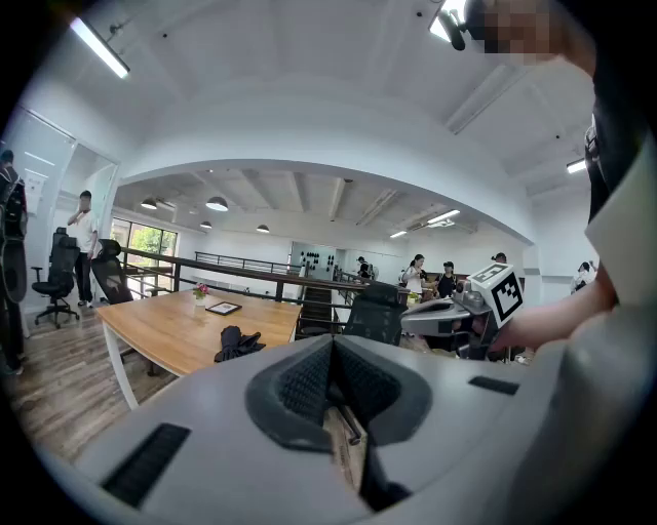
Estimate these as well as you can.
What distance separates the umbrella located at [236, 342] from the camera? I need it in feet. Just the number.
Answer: 1.6
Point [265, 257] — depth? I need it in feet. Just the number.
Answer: 19.8
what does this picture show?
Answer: A wide-angle gripper-camera view of an office with a wooden table, black chairs and several people in the background.
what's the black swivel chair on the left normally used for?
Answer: Sitting at a desk
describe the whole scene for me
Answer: A fisheye view of a bright open office with white walls, a wood-look floor and ceiling lights. A wooden table with a small flower pot, a framed marker and a black bundled item stands near black office chairs. Several people are standing around in the background, and someone close on the right is near a handheld device with a black-and-white marker on it.
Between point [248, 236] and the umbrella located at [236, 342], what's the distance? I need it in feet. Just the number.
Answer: 20.9
